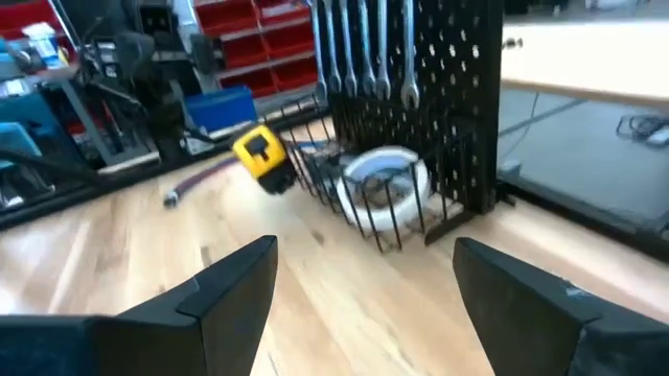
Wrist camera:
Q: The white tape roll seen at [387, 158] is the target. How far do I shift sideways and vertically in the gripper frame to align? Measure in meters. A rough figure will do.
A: It's 0.05 meters right and 0.05 meters down in the gripper's frame.
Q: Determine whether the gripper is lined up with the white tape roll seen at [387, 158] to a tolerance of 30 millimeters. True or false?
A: False.
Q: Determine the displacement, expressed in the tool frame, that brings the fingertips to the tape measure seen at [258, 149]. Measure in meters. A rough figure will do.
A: In the end effector's own frame, reaching the tape measure seen at [258, 149] takes a move of 0.10 meters left, 0.04 meters down and 0.29 meters forward.
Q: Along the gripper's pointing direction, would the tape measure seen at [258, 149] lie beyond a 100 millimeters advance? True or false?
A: True.
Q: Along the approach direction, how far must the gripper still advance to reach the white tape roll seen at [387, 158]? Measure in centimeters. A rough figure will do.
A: About 29 centimeters.
